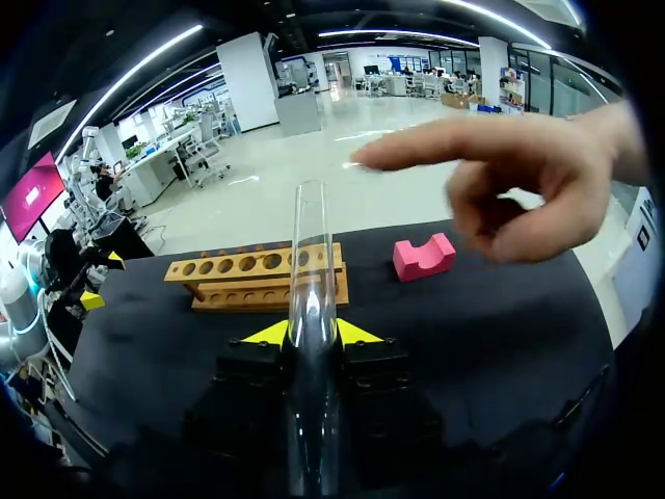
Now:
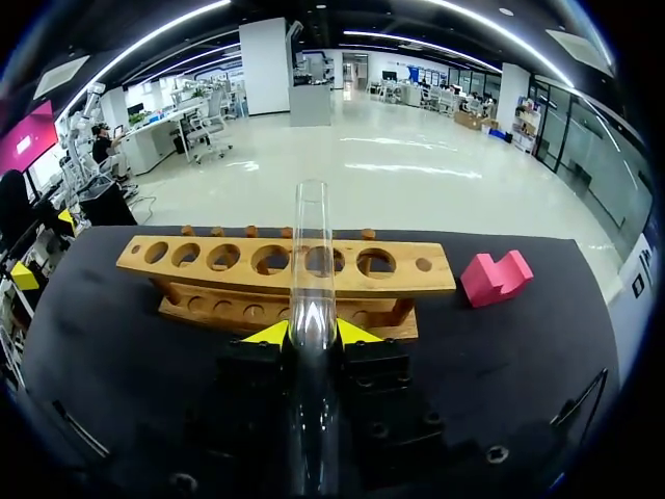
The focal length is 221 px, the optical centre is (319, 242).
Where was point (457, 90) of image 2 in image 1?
[440, 72]
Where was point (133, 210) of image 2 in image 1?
[146, 240]
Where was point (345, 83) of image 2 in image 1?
[330, 84]
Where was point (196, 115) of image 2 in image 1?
[191, 141]
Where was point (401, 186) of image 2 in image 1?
[395, 179]
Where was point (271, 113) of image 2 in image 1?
[262, 127]
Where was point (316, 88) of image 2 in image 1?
[300, 97]
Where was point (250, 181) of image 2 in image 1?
[253, 196]
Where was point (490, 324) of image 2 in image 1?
[421, 293]
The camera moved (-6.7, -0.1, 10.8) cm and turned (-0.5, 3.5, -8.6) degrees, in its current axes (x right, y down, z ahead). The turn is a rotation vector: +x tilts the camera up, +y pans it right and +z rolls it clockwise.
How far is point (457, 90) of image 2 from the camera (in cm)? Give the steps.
Same point in image 1: (440, 72)
Lens distortion: too large to triangulate
Depth ~ 454.5 cm
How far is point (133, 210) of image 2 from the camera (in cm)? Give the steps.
Same point in image 1: (146, 240)
Lens distortion: too large to triangulate
Depth ~ 174.5 cm
